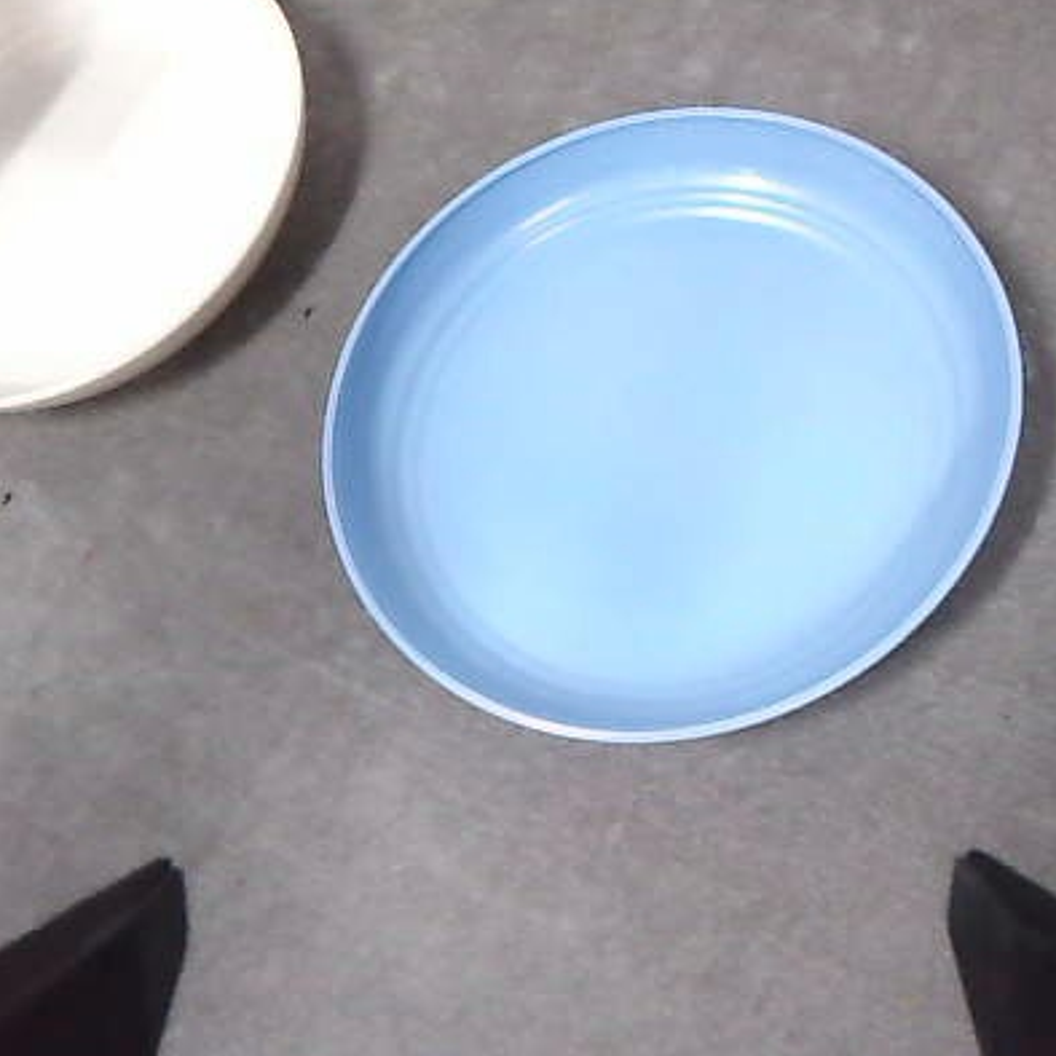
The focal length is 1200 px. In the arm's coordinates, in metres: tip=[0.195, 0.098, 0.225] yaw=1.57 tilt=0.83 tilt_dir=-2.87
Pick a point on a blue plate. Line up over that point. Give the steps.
Blue plate: pixel (674, 419)
Going straight down, the gripper lands at: (795, 1043)
Error right in the picture ≈ -0.022 m
Error up in the picture ≈ 0.175 m
Picture right, in the arm's axes = (cos(yaw), sin(yaw)) = (cos(1.57), sin(1.57)) = (0.001, 1.000)
Picture up, in the arm's axes = (-sin(yaw), cos(yaw)) = (-1.000, 0.001)
Move = error right × picture right + error up × picture up = -0.022 × (0.001, 1.000) + 0.175 × (-1.000, 0.001) = (-0.175, -0.022) m
Target = tip + move = (0.195, 0.098) + (-0.175, -0.022) = (0.020, 0.076) m
Length of the move = √((-0.175)² + (-0.022)²) = 0.176 m
Lined up before the move (within 0.02 m)? 0.176 ≥ 0.02, so no
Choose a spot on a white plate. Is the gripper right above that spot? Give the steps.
White plate: pixel (6, 266)
Going straight down, the gripper lands at: (795, 1043)
Error right in the picture ≈ -0.261 m
Error up in the picture ≈ 0.267 m
Picture right, in the arm's axes = (cos(yaw), sin(yaw)) = (cos(1.57), sin(1.57)) = (0.001, 1.000)
Picture up, in the arm's axes = (-sin(yaw), cos(yaw)) = (-1.000, 0.001)
Move = error right × picture right + error up × picture up = -0.261 × (0.001, 1.000) + 0.267 × (-1.000, 0.001) = (-0.267, -0.261) m
Target = tip + move = (0.195, 0.098) + (-0.267, -0.261) = (-0.072, -0.163) m
Length of the move = √((-0.267)² + (-0.261)²) = 0.373 m
Lined up (within 0.02 m)? 0.373 ≥ 0.02, so no
